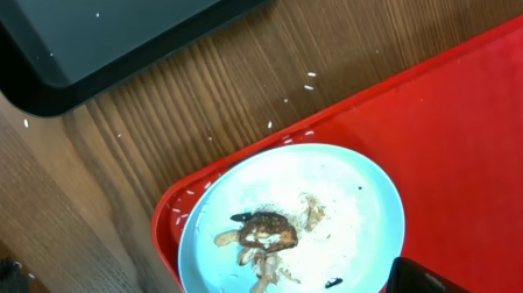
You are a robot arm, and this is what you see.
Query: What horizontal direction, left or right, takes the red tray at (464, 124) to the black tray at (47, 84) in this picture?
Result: left
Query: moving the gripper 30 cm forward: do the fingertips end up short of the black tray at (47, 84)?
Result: no
